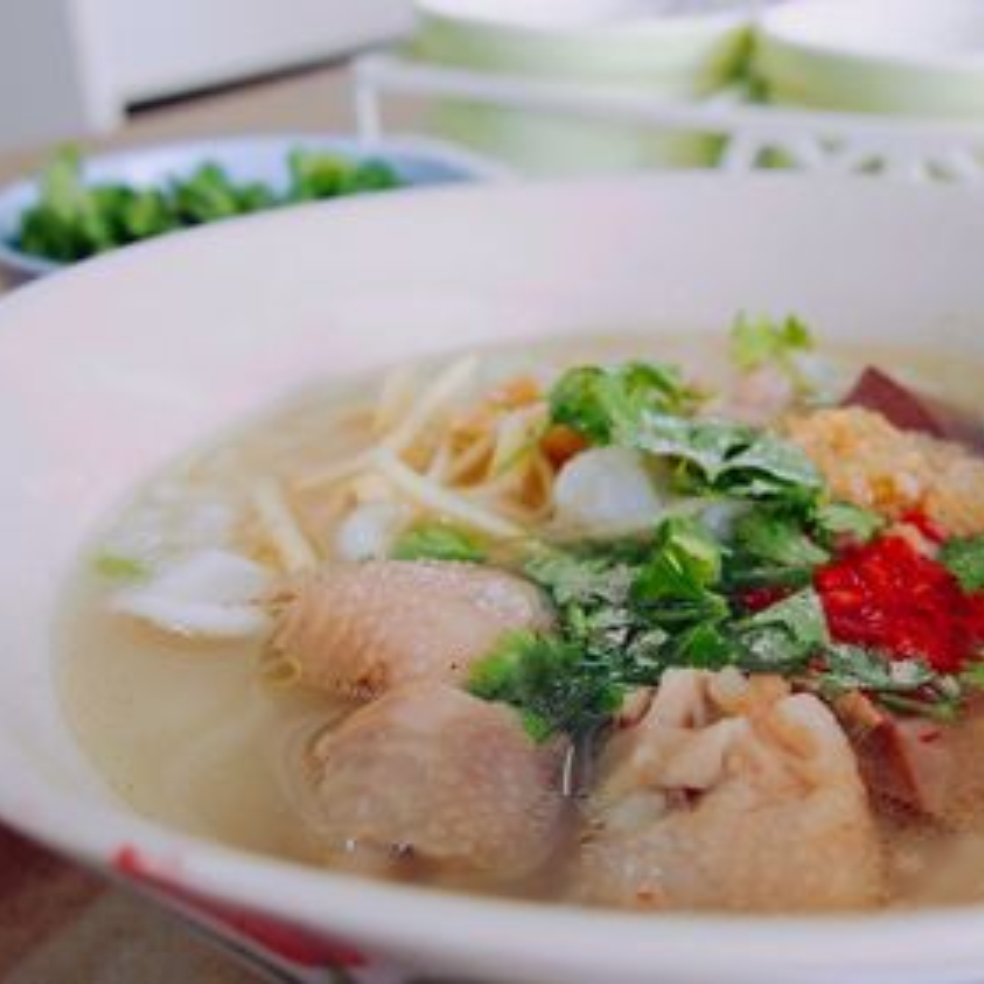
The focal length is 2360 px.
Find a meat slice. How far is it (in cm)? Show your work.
Position in the image: (730, 803)
Endpoints: (590, 800), (866, 807)
Span in pixels = √((866 - 590)² + (807 - 800)²) = 276 px
Physical span ≈ 3.2 cm
Distance from the camera = focal length × physical span / span in pixels = 2360 × 3.2 / 276 = 27.4 cm
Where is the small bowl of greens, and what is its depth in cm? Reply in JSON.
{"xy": [187, 190], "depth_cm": 45.6}
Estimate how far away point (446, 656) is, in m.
0.301
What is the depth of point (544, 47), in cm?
47.5
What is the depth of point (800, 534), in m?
0.324
